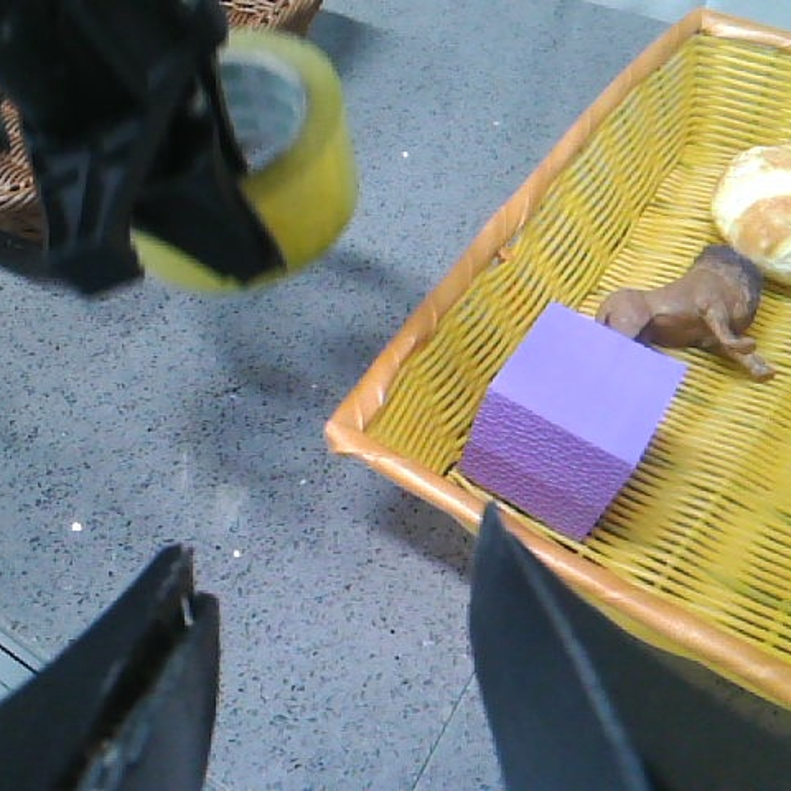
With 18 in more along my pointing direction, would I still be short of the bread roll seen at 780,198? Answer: no
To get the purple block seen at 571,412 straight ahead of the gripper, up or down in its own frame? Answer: down
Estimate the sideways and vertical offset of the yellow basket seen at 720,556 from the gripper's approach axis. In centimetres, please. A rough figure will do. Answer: right 16, then down 12
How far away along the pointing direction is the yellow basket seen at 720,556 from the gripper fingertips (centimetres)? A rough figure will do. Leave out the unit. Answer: 19
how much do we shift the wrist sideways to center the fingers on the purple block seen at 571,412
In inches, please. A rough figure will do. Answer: right 3
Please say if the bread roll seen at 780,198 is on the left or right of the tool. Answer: right
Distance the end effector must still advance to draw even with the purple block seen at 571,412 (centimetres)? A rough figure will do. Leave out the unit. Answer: 18
